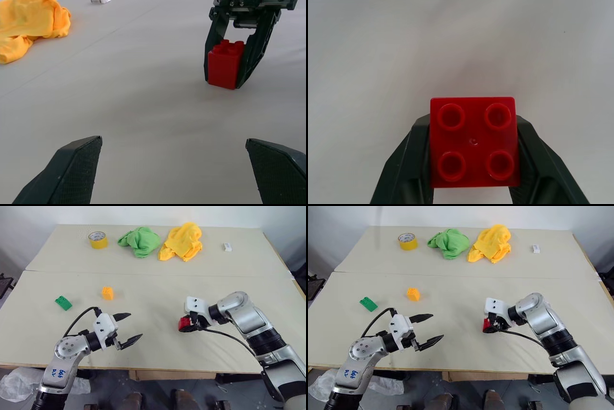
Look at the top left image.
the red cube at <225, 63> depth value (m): 0.223
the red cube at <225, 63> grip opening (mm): 33
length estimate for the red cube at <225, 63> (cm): 4.9
